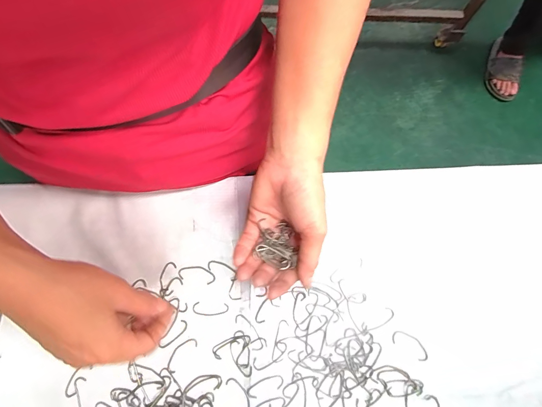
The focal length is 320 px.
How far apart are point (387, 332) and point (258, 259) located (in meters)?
0.158

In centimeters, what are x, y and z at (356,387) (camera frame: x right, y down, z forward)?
(8.4, 18.2, 31.8)

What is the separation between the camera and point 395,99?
50.06 inches

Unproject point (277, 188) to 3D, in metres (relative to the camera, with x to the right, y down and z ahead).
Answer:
(0.005, -0.013, 0.279)

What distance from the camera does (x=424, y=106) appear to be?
4.075 feet

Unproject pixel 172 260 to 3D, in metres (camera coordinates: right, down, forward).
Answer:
(-0.104, 0.060, 0.343)

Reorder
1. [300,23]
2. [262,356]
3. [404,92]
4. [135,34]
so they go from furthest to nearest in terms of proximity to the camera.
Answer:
[404,92]
[262,356]
[300,23]
[135,34]

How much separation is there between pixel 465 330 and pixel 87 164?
0.396 meters

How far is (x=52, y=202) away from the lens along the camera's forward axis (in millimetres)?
351

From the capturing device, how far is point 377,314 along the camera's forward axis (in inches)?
13.17

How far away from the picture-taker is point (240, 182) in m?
0.365

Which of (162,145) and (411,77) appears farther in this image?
(411,77)

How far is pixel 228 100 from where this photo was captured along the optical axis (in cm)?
27.9

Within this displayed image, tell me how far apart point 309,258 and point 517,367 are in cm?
24.7

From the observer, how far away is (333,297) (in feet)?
1.104

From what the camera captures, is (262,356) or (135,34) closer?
(135,34)

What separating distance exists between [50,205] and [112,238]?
7.8cm

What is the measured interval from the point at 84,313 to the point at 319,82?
0.779 ft

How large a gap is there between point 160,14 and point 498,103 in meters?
1.474

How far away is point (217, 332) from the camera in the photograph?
328 mm

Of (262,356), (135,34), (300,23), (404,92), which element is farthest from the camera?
(404,92)

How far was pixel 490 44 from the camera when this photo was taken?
1264 mm

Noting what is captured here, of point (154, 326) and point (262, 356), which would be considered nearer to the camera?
point (154, 326)
